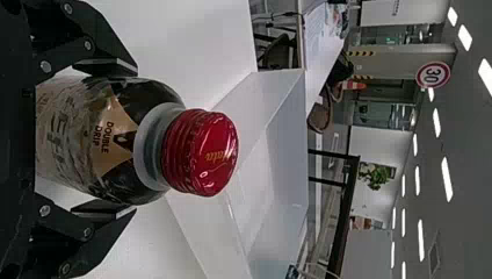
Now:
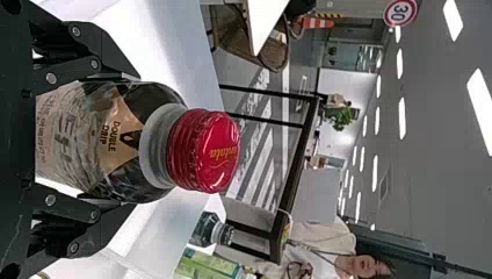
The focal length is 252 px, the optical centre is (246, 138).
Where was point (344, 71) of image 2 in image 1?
[376, 129]
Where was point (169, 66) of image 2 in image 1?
[267, 137]
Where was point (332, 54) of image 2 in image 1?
[363, 112]
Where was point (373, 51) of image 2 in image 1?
[405, 110]
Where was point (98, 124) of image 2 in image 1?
moved
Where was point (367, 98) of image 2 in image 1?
[403, 156]
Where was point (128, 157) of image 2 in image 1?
moved
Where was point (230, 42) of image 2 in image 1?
hidden
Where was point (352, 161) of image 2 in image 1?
[391, 224]
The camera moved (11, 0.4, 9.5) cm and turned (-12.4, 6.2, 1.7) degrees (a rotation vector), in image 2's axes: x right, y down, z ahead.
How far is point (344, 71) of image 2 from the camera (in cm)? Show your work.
Same point in image 1: (376, 129)
Lens distortion: small
Corrected for the turn = (376, 129) rotated by (12.4, -6.2, -1.7) degrees = (346, 71)
Disparity in x = 346 - 344 = 2 px, too small to triangulate
Estimated depth ≈ 790.4 cm
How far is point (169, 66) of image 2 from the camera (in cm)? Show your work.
Same point in image 1: (267, 137)
Lens distortion: small
Corrected for the turn = (267, 137) rotated by (12.4, -6.2, -1.7) degrees = (239, 81)
Disparity in x = 239 - 169 = 70 px
Pixels from centre = 239 - 246 = -7 px
Depth = (focal length × move right - pixels from centre × move ahead) / disparity = (252 × 11 - (-7) × 9.5) / 70 = (2772 - (-66.5)) / 70 = 2838.5 / 70 = 40.5 cm
